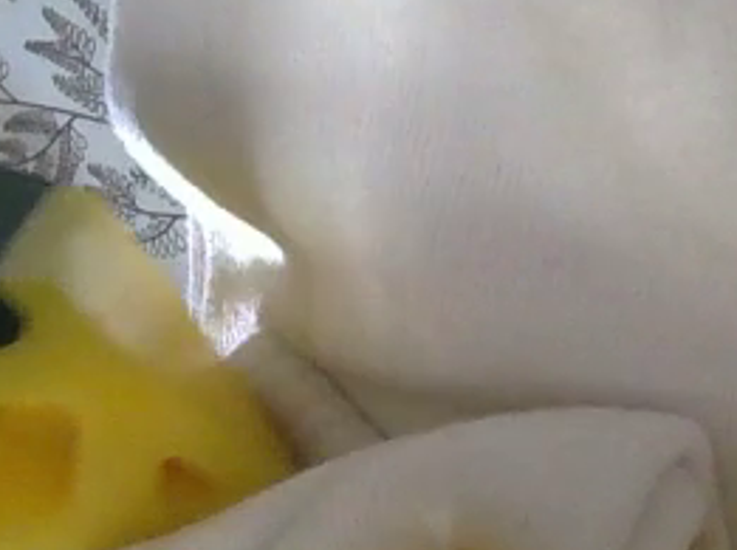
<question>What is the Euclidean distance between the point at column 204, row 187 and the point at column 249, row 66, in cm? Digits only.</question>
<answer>1.7</answer>
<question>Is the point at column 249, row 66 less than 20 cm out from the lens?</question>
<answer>Yes</answer>
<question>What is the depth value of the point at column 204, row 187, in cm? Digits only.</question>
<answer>12.0</answer>
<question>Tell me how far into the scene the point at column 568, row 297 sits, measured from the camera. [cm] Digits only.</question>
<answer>8.9</answer>
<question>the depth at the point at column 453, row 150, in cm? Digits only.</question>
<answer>9.3</answer>
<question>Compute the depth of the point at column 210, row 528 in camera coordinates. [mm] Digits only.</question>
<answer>98</answer>
